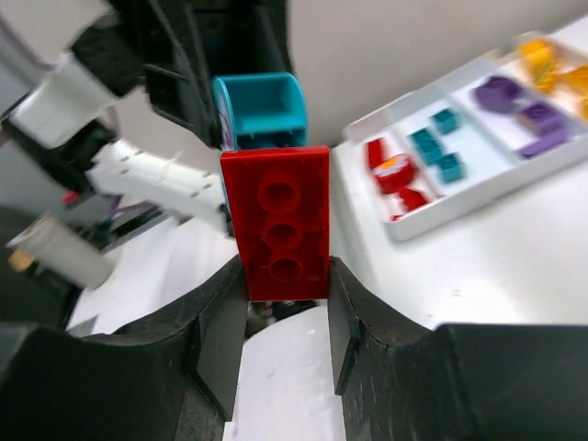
Prompt: Judging by the image, how wide do you think the red lego @ (277,187) is (inches)?
Response: 1.2 inches

Prompt: As seen in the photo, which lies farther from the camera: the white tray @ (499,129) or the red lego @ (277,187)?
Response: the white tray

